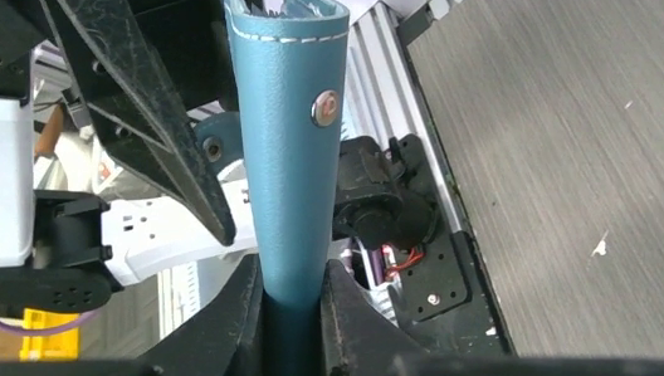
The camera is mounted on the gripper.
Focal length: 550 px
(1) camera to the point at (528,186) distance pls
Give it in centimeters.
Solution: 50.7 cm
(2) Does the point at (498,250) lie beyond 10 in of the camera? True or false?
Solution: true
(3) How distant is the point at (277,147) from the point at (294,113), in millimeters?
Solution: 7 mm
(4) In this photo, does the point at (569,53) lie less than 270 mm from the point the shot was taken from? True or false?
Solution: false
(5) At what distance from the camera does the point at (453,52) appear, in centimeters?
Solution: 61.2 cm
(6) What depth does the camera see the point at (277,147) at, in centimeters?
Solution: 9.5 cm
